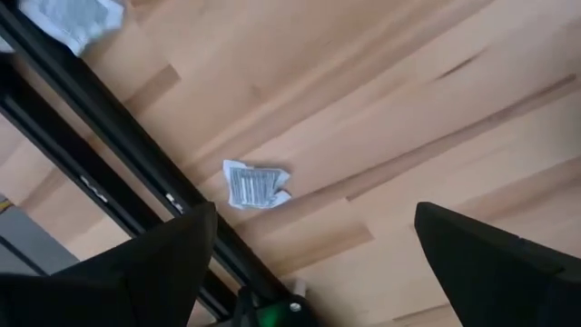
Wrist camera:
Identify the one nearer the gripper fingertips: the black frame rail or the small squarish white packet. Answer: That's the small squarish white packet.
